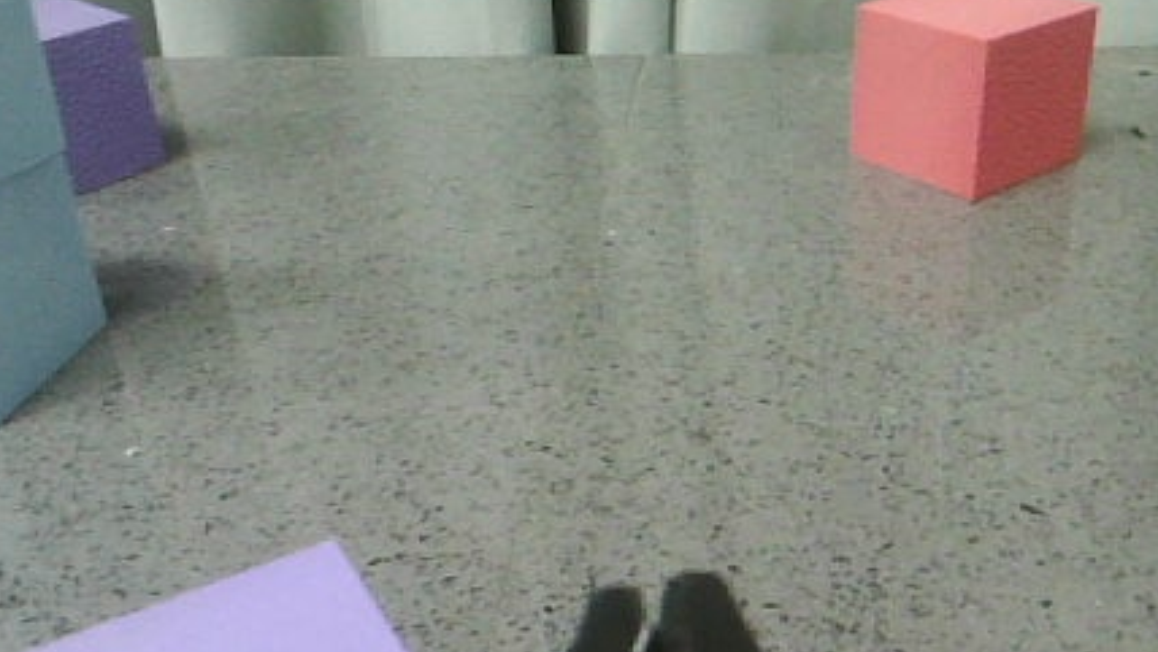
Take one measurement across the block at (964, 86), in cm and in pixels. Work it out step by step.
True size ≈ 8.4 cm
Edge pixels: (856, 74), (1085, 101)
Size in pixels = √((1085 − 856)² + (101 − 74)²) = 231 px
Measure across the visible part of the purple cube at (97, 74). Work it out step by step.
True size ≈ 6.9 cm
Edge pixels: (80, 1), (121, 178)
Size in pixels = √((121 − 80)² + (178 − 1)²) = 182 px
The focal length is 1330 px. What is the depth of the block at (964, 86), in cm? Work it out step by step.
Distance = focal length × true size ÷ size in pixels = 1330 × 8.4 ÷ 231 = 48.4 cm
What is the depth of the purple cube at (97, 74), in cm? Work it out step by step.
Distance = focal length × true size ÷ size in pixels = 1330 × 6.9 ÷ 182 = 50.4 cm
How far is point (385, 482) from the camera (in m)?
0.338
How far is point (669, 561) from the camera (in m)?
0.307
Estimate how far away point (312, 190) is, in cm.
50.6
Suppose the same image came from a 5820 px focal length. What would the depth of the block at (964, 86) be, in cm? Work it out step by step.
Distance = focal length × true size ÷ size in pixels = 5820 × 8.4 ÷ 231 = 211.6 cm
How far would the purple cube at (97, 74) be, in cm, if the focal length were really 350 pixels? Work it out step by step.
Distance = focal length × true size ÷ size in pixels = 350 × 6.9 ÷ 182 = 13.3 cm
